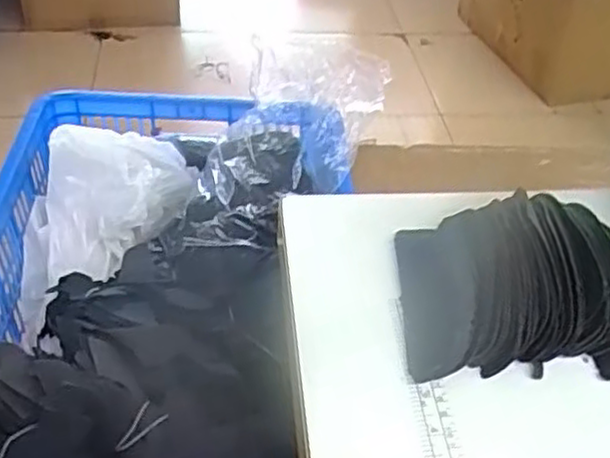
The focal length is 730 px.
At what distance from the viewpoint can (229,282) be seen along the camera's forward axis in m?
0.83

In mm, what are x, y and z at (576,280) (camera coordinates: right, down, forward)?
(167, 32, 446)

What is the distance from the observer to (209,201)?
34.44 inches

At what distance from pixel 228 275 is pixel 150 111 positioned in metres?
0.31

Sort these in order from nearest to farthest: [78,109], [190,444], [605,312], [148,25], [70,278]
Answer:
[605,312] < [190,444] < [70,278] < [78,109] < [148,25]

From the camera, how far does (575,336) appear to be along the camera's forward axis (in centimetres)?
43.7

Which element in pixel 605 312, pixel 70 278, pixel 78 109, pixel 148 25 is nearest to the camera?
pixel 605 312

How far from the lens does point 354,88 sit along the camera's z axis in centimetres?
90.4

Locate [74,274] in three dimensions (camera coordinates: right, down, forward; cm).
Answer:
(-26.6, 5.2, 83.6)

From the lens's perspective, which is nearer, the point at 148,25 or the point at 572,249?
the point at 572,249

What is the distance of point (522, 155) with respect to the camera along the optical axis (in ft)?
3.27

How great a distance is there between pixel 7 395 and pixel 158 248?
0.846 feet

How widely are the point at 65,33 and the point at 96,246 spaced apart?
5.833 feet

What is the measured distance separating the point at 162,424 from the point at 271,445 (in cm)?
10.1

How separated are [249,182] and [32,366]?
0.34 m

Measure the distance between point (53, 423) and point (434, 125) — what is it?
5.760ft

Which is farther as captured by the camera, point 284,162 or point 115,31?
point 115,31

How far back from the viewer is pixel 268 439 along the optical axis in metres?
0.67

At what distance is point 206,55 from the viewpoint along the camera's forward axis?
2.33 meters

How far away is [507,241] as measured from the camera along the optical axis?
0.47 metres

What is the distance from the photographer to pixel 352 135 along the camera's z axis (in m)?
0.92

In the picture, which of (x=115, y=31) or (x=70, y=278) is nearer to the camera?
(x=70, y=278)

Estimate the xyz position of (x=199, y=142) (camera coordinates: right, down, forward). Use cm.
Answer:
(-14.7, -12.0, 100.8)
